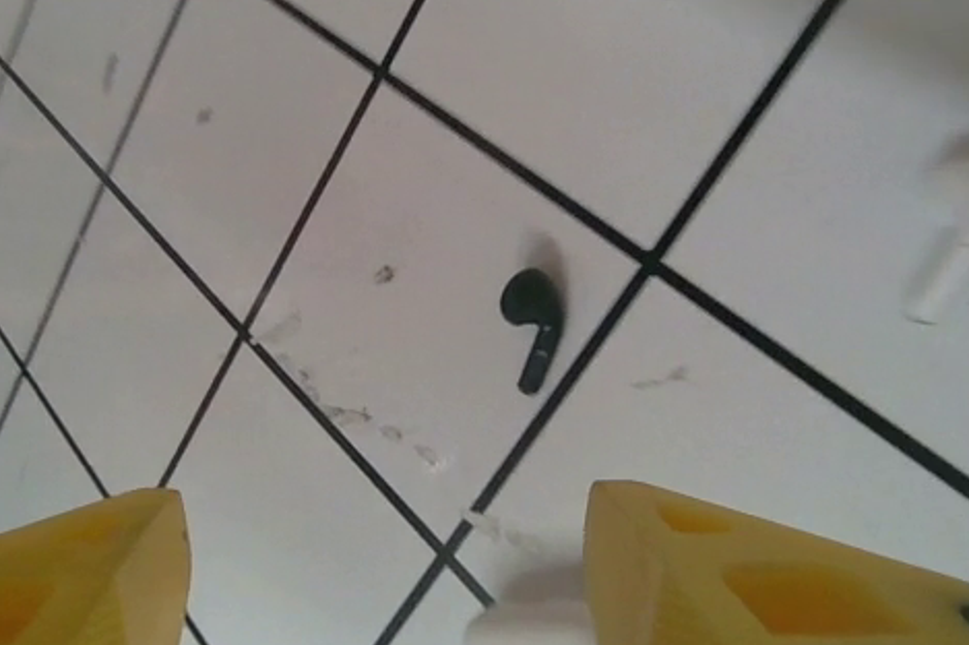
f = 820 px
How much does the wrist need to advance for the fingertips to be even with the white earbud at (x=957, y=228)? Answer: Roughly 7.6 cm ahead of the tips.
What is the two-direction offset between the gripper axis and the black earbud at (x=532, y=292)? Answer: Move 4.0 cm right and 3.6 cm down.
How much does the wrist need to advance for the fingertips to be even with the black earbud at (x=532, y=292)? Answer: Roughly 11.1 cm ahead of the tips.
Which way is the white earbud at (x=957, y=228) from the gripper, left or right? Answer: Right, no doubt.
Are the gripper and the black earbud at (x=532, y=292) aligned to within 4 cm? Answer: Nope
